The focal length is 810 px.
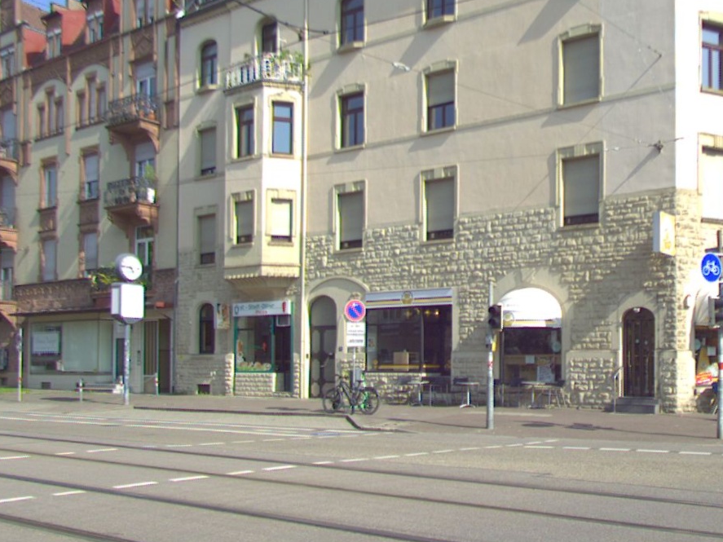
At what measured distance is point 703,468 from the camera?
424 inches

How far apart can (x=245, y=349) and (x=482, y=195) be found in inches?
482

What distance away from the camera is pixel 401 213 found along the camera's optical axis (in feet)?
89.0

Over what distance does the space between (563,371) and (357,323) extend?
237 inches

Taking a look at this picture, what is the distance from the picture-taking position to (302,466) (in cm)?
1152

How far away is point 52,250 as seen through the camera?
4137cm

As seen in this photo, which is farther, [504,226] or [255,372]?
[255,372]

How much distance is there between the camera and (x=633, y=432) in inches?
675

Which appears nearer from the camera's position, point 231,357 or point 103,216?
point 231,357

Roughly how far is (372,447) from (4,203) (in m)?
35.5

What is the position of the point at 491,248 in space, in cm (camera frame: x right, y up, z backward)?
(398, 65, -2467)

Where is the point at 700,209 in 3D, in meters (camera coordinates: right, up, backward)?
(9.17, 1.66, -21.29)

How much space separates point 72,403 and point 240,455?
21.9 meters

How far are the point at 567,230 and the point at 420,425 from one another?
23.7 feet

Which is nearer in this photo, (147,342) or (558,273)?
(558,273)

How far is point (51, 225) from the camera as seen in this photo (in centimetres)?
4137

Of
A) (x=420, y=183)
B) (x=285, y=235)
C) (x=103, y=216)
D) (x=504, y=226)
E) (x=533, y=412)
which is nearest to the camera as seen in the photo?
(x=533, y=412)

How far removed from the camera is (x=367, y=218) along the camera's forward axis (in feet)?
92.0

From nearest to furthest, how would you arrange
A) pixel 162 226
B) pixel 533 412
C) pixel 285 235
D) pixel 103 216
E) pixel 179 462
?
pixel 179 462 < pixel 533 412 < pixel 285 235 < pixel 162 226 < pixel 103 216

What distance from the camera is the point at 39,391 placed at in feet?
134

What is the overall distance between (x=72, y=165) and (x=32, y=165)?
3.69 metres

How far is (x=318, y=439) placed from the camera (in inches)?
693

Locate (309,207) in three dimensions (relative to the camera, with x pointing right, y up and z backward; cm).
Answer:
(-179, 218, -2986)
